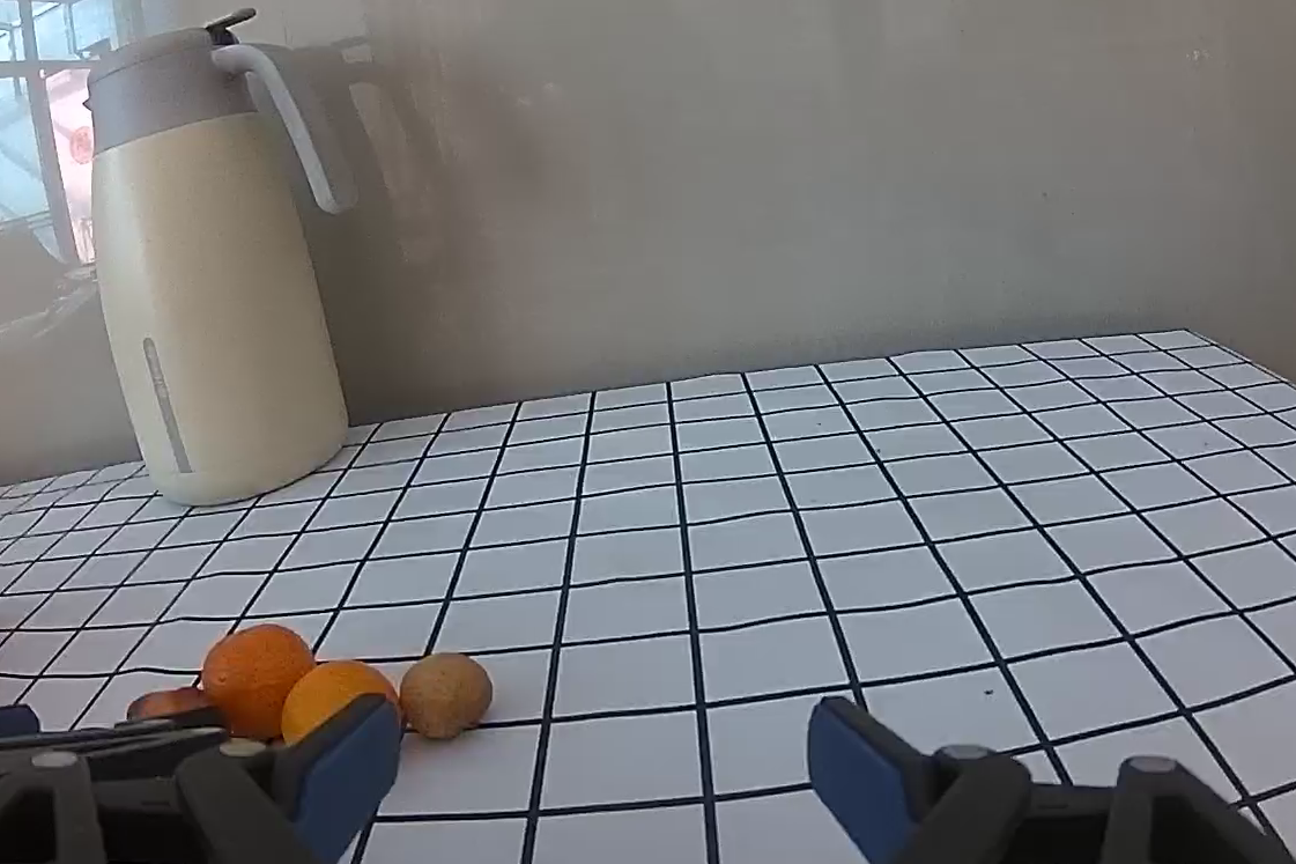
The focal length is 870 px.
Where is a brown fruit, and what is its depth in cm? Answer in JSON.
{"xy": [446, 696], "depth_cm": 24.7}
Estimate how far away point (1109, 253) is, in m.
0.509
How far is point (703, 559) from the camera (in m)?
0.336
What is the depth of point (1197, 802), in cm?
7.2
